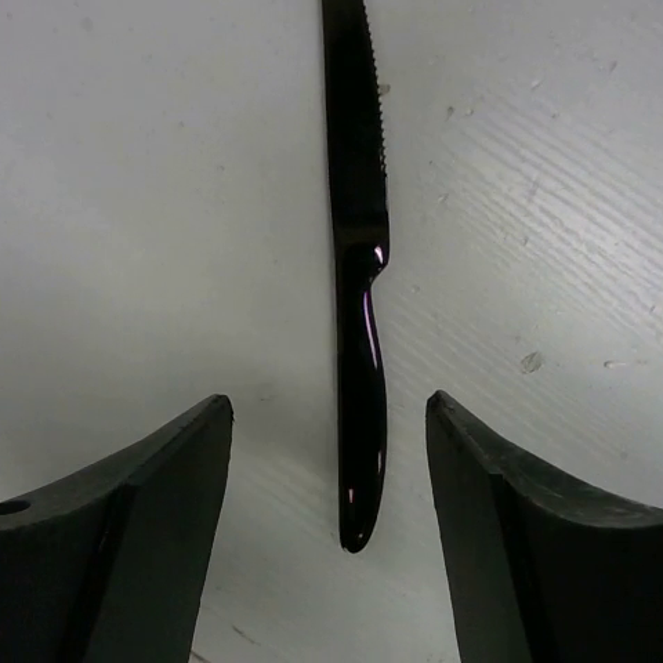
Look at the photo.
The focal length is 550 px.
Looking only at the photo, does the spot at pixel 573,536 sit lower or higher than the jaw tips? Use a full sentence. The spot at pixel 573,536 is lower in the photo.
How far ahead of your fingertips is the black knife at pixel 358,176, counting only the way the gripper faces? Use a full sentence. The approach depth from the fingertips to the black knife at pixel 358,176 is about 79 millimetres.
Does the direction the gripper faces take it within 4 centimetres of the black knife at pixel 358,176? yes
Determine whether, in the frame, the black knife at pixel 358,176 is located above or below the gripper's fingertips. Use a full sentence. The black knife at pixel 358,176 appears above the gripper's fingertips in the frame.
